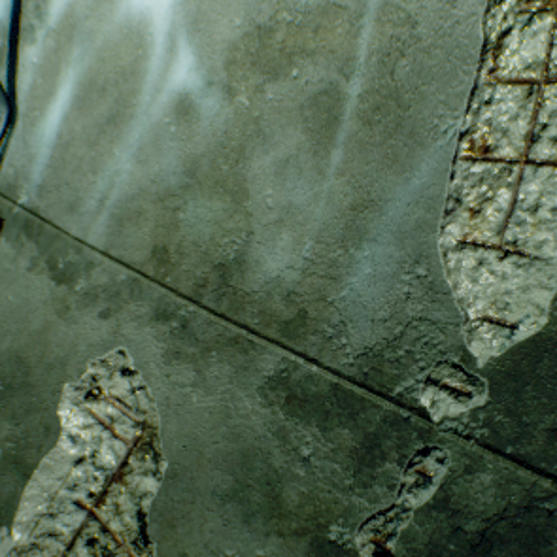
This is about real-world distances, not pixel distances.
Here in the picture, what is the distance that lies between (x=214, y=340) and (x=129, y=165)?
86 centimetres

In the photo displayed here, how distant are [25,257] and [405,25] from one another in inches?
69.4

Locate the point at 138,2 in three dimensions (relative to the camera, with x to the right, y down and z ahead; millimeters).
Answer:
(-465, -958, 2369)

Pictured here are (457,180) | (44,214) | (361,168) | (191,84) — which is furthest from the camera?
(44,214)

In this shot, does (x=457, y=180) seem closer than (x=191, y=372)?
Yes

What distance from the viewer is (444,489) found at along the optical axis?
117cm

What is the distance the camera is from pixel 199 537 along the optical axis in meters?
1.54

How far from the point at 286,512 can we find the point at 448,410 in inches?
18.7

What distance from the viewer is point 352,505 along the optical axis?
4.29 feet

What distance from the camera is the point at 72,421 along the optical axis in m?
2.07

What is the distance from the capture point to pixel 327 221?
5.49ft

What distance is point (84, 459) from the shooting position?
196 cm

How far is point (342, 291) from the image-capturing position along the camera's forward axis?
157 centimetres

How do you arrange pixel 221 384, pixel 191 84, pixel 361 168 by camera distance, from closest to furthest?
pixel 361 168 → pixel 221 384 → pixel 191 84

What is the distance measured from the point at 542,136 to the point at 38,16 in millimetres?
2250

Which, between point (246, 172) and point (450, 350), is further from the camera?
point (246, 172)

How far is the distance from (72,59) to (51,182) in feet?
1.58

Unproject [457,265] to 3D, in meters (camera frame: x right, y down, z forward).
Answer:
(0.41, -0.03, 1.33)

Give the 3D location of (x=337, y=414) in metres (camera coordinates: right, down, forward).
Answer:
(0.15, 0.34, 1.45)

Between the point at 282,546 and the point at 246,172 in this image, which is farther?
the point at 246,172

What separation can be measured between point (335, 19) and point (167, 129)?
0.79 metres

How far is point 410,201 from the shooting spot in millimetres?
1470

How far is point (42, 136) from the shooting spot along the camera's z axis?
2712 millimetres
